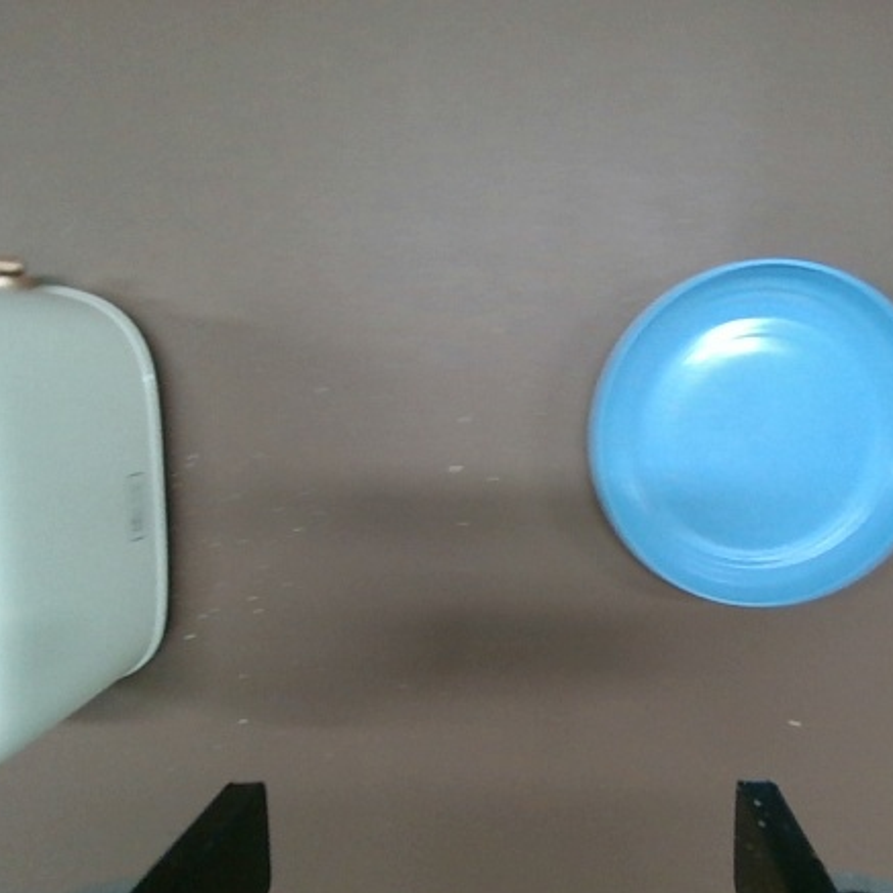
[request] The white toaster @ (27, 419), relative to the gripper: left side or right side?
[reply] left
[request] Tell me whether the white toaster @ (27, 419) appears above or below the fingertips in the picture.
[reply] above
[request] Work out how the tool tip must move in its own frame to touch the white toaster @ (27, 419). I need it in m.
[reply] left 0.219 m, up 0.081 m, forward 0.185 m
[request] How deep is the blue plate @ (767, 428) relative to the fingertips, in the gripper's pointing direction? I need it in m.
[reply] 0.307 m
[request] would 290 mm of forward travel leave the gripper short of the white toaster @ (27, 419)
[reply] no
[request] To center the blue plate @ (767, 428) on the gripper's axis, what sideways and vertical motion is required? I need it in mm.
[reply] right 134 mm, up 77 mm
